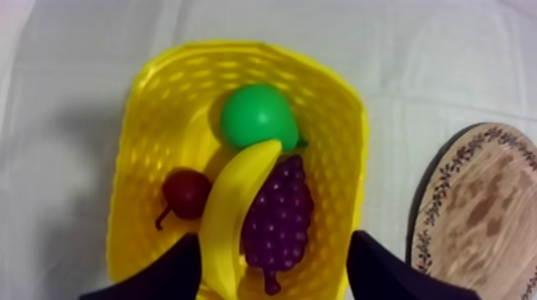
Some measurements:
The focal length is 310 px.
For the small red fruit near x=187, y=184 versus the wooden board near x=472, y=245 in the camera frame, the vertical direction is up.
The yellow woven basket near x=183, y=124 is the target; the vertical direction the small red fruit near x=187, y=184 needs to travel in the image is up.
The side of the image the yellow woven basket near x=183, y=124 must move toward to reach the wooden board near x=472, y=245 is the right.
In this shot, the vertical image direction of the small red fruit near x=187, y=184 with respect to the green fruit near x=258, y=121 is down.
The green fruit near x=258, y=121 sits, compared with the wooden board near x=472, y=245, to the left in the photo.
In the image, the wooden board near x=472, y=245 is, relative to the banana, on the right.
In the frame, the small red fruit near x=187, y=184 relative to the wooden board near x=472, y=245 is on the left.
